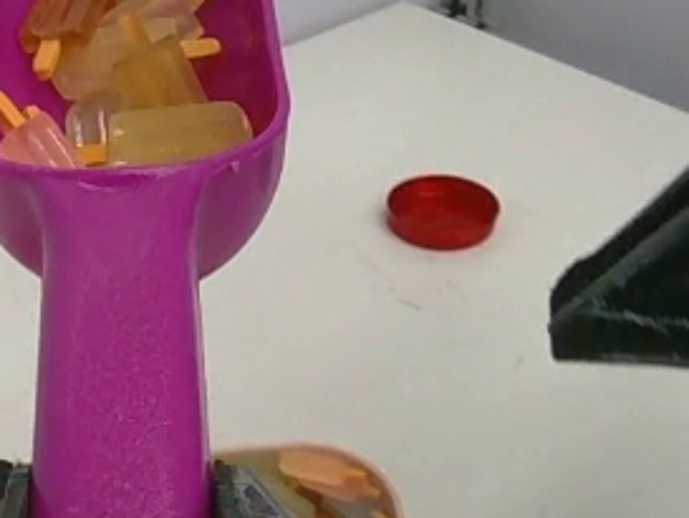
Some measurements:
[request] What's farther from the viewpoint: point (488,97) or point (316,451)?
A. point (488,97) B. point (316,451)
[reply] A
[request] Can you tell how far point (16,488) is from the camera?
A. 121 mm B. 221 mm
[reply] A
[request] Find out if point (99,352) is farther than 300 mm from the camera
A. No B. Yes
[reply] A
[request] What distance separates point (606,170) from point (87,251)?
A. 2610 mm B. 303 mm C. 621 mm D. 1273 mm
[reply] C
[request] What's the camera's distance to point (480,44)?
A. 539 mm B. 882 mm
[reply] B
[request] Point (606,170) is how far from the camera?
A. 1561 mm B. 739 mm
[reply] B
[request] Distance of point (87,251) from the lens?
A. 76 mm B. 152 mm
[reply] B
[request] distance from point (99,352) to point (16,488)?
A. 47 mm B. 97 mm C. 23 mm D. 11 mm
[reply] C
